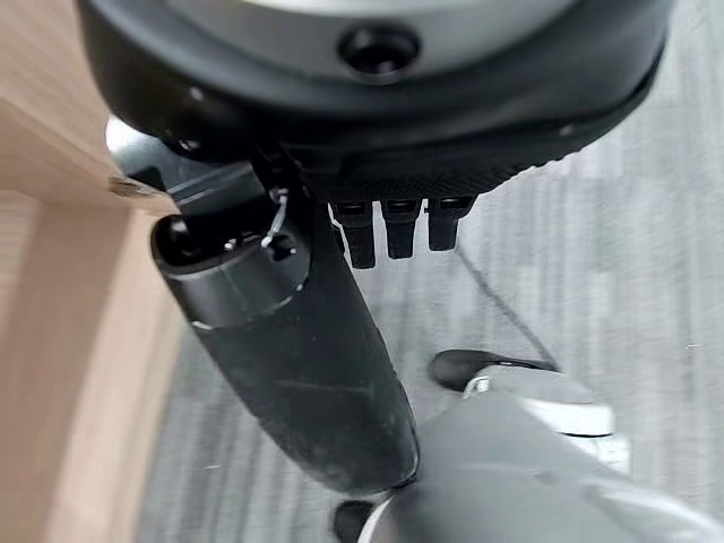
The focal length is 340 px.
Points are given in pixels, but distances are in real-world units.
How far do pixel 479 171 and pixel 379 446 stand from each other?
8.0 cm

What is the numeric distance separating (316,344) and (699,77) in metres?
0.896

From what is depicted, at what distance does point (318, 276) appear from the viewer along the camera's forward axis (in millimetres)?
72

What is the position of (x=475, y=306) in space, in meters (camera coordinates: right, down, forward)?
(0.196, 0.040, 0.585)

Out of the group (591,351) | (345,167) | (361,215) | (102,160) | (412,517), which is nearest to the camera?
(345,167)

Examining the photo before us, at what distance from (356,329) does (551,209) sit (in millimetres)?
633

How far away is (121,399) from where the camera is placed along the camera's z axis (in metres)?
0.549

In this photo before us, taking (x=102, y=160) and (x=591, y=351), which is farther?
(x=591, y=351)

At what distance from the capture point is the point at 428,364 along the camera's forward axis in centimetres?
57.2

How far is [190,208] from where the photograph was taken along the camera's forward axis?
2.53 inches

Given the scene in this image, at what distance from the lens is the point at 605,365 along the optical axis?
0.538m

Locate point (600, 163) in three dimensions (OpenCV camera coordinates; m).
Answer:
(0.422, -0.210, 0.605)

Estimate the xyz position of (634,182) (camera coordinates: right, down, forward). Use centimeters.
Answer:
(46.9, -17.2, 58.9)

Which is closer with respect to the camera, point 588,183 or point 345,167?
point 345,167

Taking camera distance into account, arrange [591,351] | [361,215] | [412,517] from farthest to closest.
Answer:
1. [591,351]
2. [412,517]
3. [361,215]

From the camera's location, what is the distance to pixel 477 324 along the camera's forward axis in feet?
1.895

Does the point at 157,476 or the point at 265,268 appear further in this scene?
the point at 157,476

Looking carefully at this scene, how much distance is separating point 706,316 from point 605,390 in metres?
0.197

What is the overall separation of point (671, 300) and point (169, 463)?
87.7 cm

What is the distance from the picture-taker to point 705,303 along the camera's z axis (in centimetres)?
53.4

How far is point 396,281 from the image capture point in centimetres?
61.5

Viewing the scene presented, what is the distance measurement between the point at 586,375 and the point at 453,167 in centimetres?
60.7

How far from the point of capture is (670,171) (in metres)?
0.581
